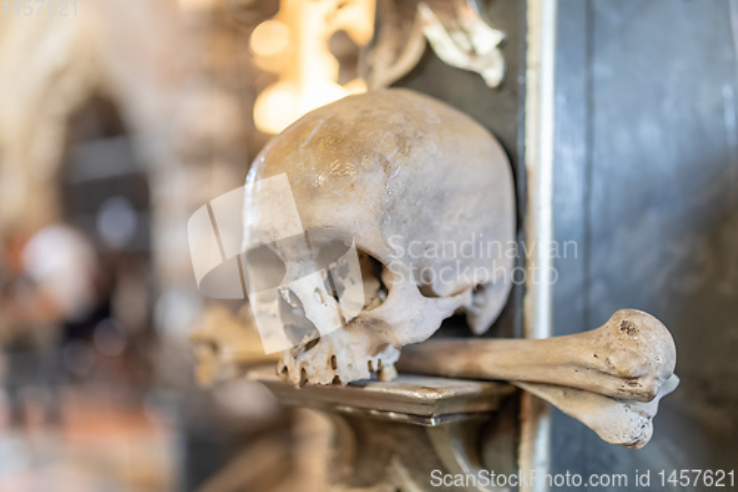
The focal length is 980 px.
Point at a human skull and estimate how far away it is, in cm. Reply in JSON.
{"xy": [391, 225], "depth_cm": 60.6}
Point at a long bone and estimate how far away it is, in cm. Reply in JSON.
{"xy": [564, 359], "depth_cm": 59.0}
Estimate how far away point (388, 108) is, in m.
0.624
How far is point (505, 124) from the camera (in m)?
0.702
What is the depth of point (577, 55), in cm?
71.7
